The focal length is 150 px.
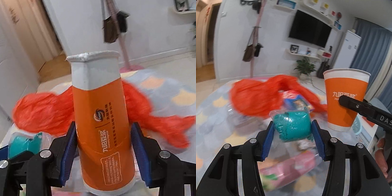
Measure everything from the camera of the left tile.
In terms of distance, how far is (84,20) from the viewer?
1575mm

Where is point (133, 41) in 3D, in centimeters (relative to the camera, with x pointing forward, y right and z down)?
(171.7, 44.6, -70.4)

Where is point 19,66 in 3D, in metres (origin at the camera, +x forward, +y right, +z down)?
(2.039, -1.244, -0.474)

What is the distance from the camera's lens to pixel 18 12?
2.43m

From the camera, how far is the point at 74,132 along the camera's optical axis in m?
0.11

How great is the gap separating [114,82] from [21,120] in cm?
21.9

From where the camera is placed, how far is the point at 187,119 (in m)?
0.22

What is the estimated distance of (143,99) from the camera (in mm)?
254

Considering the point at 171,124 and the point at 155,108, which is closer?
the point at 171,124

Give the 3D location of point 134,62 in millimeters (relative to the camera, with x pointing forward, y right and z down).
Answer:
(1882, 482, -467)

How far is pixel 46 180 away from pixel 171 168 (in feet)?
0.22

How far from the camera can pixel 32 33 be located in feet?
9.72

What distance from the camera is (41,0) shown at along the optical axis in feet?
8.92

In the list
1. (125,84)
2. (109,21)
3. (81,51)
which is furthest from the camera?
(81,51)

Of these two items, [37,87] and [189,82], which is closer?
[189,82]

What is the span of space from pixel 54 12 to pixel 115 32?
0.82m

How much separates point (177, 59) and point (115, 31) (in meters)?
0.94

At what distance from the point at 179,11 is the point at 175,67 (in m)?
0.72

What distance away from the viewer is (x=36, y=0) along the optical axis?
8.346 ft

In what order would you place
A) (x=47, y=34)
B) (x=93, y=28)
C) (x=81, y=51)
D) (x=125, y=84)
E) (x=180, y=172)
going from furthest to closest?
1. (x=47, y=34)
2. (x=81, y=51)
3. (x=93, y=28)
4. (x=125, y=84)
5. (x=180, y=172)

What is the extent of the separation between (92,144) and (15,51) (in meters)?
2.43

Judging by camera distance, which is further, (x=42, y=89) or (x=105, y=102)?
(x=42, y=89)

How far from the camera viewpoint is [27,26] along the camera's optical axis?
109.96 inches
